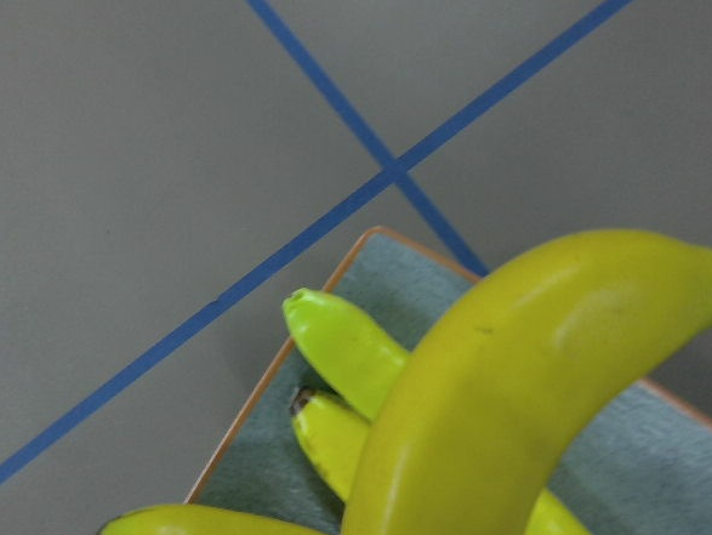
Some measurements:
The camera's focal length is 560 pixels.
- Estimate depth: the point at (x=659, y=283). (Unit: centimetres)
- approximately 12.3 cm
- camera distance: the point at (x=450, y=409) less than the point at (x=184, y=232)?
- yes
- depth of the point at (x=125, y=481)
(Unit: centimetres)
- approximately 33.6 cm
